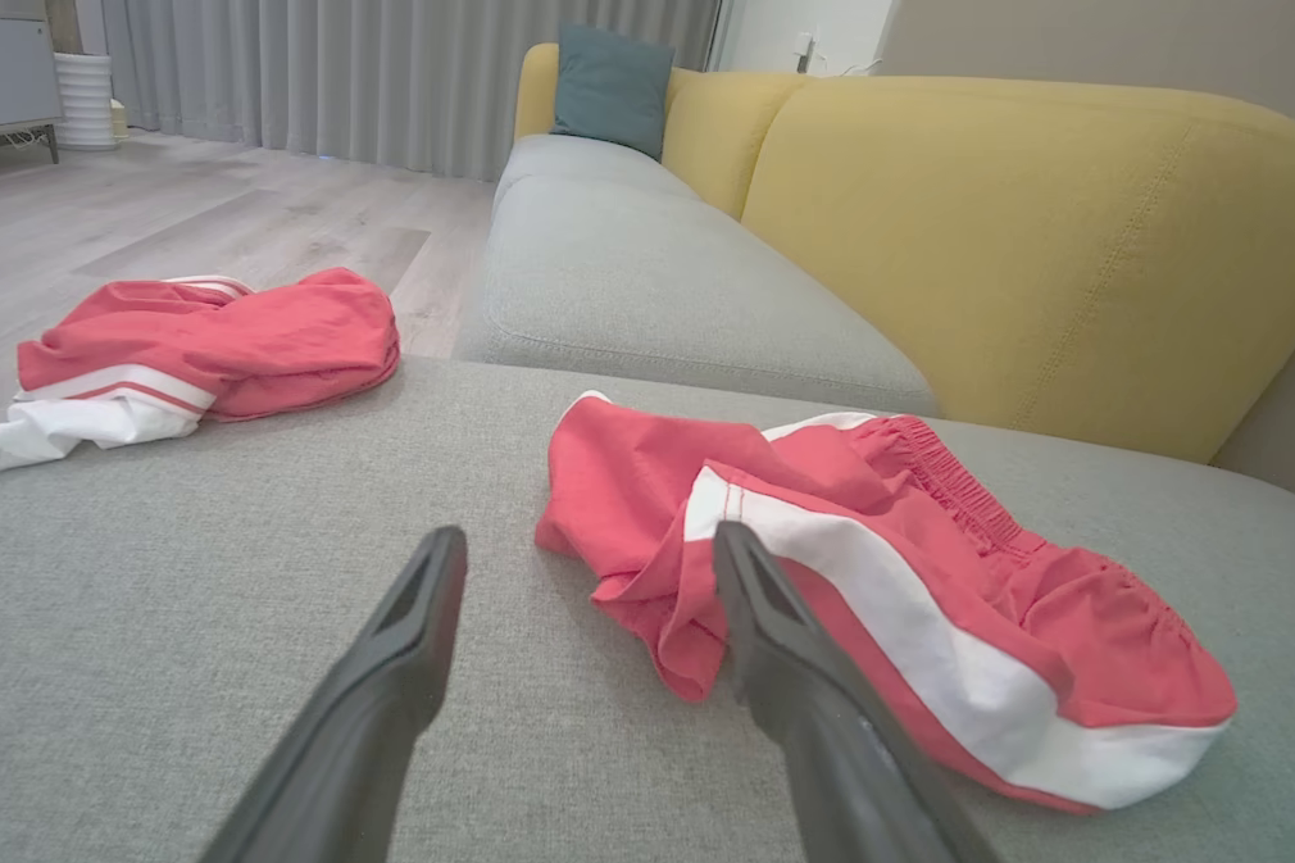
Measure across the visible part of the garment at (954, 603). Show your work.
True size ≈ 28.6 cm
Endpoints: (551, 483), (1230, 686)
Apparent size = √((1230 − 551)² + (686 − 483)²) = 709 px
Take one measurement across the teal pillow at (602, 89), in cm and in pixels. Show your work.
True size ≈ 43.1 cm
Endpoints: (558, 84), (664, 98)
Apparent size = √((664 − 558)² + (98 − 84)²) = 107 px
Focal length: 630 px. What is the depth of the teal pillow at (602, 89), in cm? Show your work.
Depth = focal length × true size ÷ apparent size = 630 × 43.1 ÷ 107 = 253.8 cm
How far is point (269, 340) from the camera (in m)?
0.350
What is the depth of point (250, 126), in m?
3.232
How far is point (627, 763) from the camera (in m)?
0.211
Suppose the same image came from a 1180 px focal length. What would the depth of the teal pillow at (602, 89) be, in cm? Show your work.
Depth = focal length × true size ÷ apparent size = 1180 × 43.1 ÷ 107 = 475.3 cm
